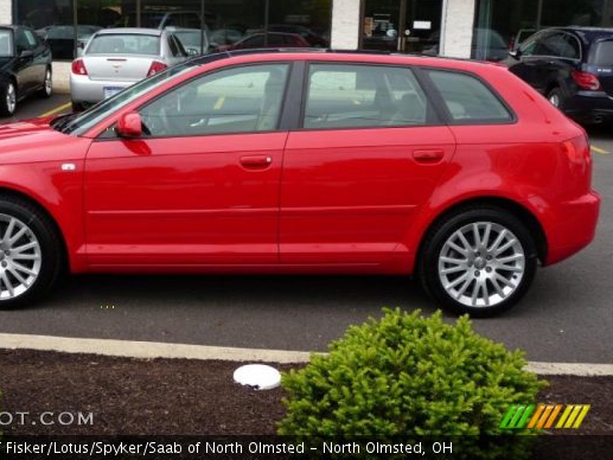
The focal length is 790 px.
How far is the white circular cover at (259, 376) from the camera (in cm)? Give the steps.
Endpoints: (233, 372), (281, 379)
Physical span ≈ 22.6 cm
Apparent span = sqrt((281 - 233)^2 + (379 - 372)^2) = 49 px
Distance = focal length * physical span / apparent span = 790 * 22.6 / 49 = 364.4 cm
